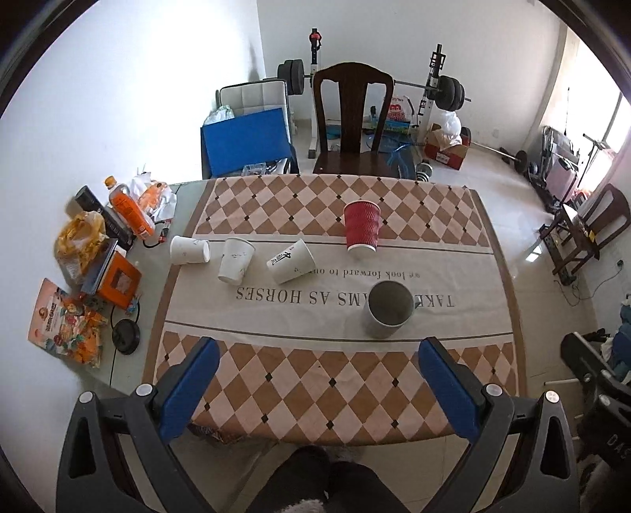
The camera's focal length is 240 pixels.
Input: If the arm reached for the image centre instead of the orange bottle @ (123, 203), which way would it need to shift to reach the orange bottle @ (123, 203), right or left?
Output: left
Input: Drawing a vertical divider line midway between the orange bottle @ (123, 203) and the red ribbed paper cup @ (362, 216), which side of it is the red ribbed paper cup @ (362, 216) on, right or left?
Output: right
Input: If a box is put right beside the small white cup @ (237, 250) on its right-hand side in the picture, is it horizontally closer to the red ribbed paper cup @ (362, 216) than the small white cup @ (237, 250) is?
Output: yes
Input: If an opening were sized for the blue board @ (255, 137) but the red ribbed paper cup @ (362, 216) needed to pass through, would it be too narrow or too wide?
Output: too wide
